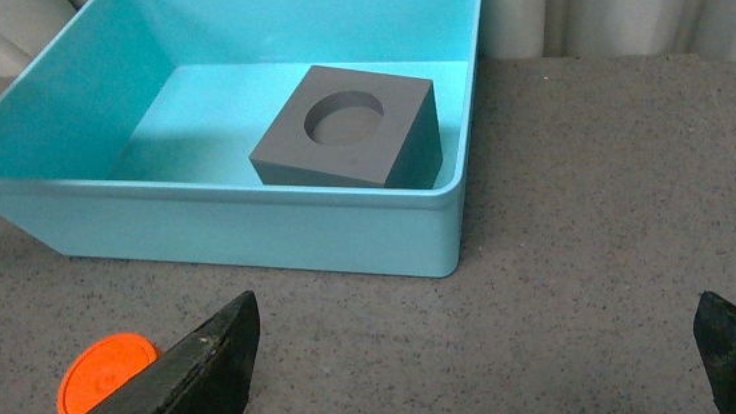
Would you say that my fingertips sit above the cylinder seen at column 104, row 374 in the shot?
Yes.
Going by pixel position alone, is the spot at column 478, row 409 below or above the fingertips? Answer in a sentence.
In the 2D image, the spot at column 478, row 409 is below the fingertips.
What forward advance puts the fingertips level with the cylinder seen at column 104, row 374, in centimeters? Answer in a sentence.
The gripper's remaining advance to be level with the cylinder seen at column 104, row 374 is 9.0 centimeters.
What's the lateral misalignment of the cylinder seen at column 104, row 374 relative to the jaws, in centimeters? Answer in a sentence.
Laterally, the cylinder seen at column 104, row 374 lies away from the gripper tips by 15.5 centimeters to the left.
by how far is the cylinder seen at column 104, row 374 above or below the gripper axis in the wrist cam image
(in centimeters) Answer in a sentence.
Relative to where the jaws point in the wrist view, the cylinder seen at column 104, row 374 is 12.6 centimeters down.
